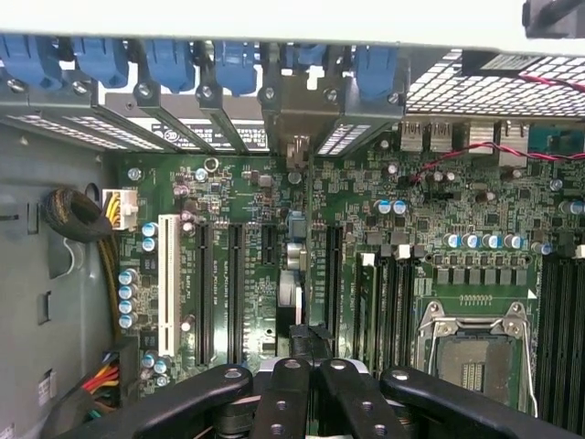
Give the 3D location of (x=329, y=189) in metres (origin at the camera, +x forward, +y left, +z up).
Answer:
(0.229, -0.024, 0.022)

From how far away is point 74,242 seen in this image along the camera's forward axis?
0.611 ft

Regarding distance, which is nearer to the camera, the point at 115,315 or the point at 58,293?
the point at 58,293

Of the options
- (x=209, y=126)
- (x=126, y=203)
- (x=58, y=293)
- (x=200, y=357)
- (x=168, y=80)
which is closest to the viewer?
(x=168, y=80)

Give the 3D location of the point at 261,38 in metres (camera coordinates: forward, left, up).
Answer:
(0.077, 0.006, 0.040)

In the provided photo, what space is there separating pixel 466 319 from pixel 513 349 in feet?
0.13

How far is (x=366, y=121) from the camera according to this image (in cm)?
12.7

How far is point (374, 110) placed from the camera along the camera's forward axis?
0.12 meters

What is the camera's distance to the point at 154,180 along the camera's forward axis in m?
0.23

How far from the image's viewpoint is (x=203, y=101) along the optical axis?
11.8 centimetres

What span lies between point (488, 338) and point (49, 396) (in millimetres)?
255

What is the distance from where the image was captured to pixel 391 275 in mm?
229

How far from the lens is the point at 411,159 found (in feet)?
0.75

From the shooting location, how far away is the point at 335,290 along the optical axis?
0.23 metres

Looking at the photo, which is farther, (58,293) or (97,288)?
(97,288)

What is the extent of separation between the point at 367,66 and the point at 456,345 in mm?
200

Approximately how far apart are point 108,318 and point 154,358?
0.04 m

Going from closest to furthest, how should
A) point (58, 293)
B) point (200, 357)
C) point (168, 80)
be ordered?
point (168, 80)
point (58, 293)
point (200, 357)

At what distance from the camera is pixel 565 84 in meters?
0.12

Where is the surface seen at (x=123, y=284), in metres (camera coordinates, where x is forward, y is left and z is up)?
(0.223, 0.104, -0.038)

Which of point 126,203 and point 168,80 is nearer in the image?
point 168,80

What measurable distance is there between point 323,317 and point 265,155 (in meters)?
0.11

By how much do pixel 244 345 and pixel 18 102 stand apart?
0.574 feet
